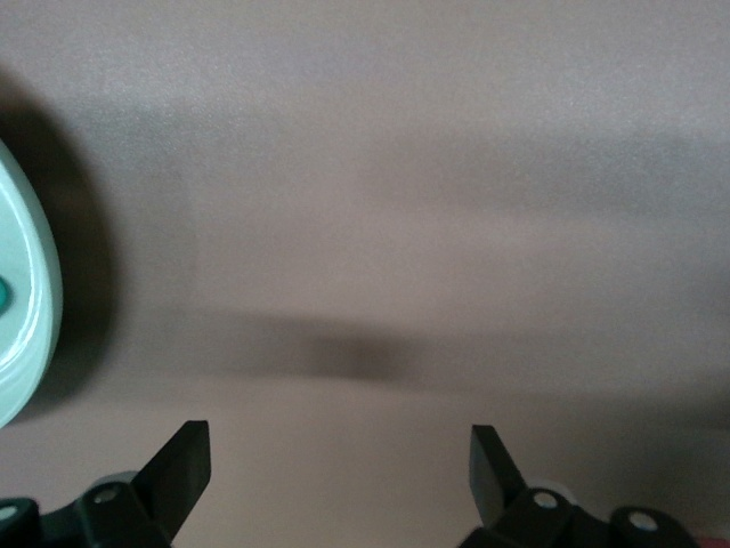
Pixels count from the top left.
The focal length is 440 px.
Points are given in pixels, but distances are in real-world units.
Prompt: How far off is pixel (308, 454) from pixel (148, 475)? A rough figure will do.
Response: 13 cm

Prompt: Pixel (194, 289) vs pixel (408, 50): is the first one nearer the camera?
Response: nope

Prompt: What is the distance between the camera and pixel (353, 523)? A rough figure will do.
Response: 25 cm

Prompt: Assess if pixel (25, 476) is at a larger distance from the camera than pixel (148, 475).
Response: yep

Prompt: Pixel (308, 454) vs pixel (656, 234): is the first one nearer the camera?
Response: nope

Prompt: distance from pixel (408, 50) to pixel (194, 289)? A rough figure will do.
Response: 14 cm

